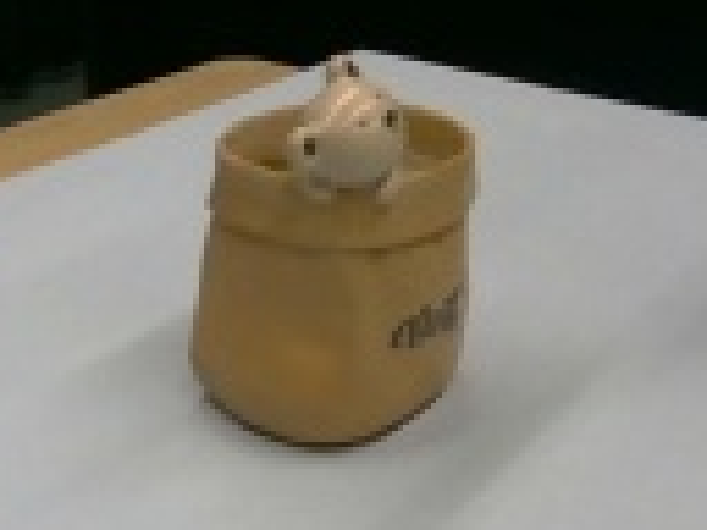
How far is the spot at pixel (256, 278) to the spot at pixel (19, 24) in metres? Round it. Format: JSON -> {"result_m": 2.39}
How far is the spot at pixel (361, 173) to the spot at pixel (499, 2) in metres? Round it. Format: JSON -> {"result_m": 0.89}
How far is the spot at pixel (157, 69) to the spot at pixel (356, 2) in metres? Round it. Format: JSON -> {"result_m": 0.37}
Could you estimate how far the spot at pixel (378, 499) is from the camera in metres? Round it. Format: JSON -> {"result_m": 0.32}
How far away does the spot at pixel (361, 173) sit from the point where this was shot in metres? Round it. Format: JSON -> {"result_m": 0.30}
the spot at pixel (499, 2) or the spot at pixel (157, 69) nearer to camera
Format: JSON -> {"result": "spot at pixel (499, 2)"}
